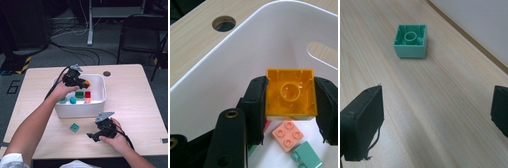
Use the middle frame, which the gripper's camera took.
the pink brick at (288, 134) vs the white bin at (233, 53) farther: The pink brick
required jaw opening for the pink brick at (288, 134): 3 cm
